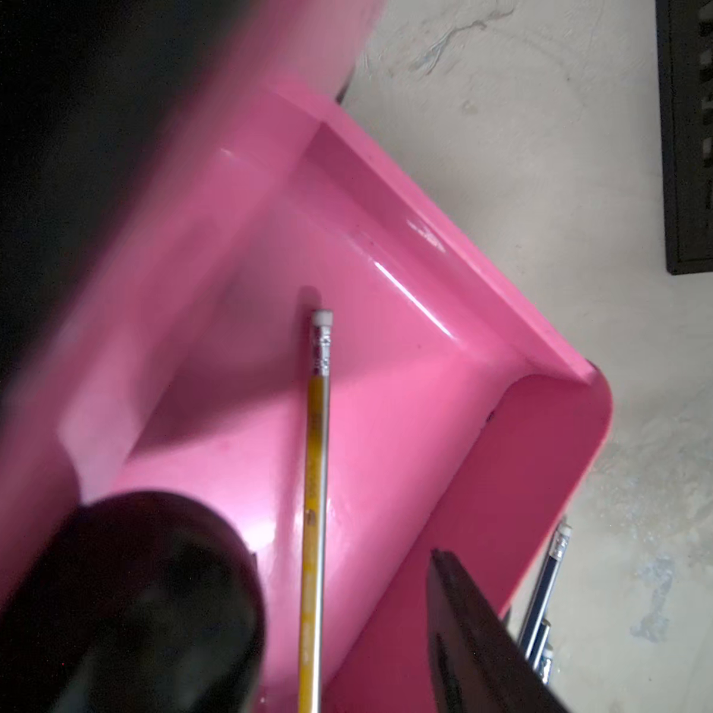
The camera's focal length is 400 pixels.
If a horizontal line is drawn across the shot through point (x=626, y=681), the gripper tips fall above it.
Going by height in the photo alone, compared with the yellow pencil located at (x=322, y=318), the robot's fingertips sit lower.
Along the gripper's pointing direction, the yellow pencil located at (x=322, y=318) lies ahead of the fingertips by 2.1 in.
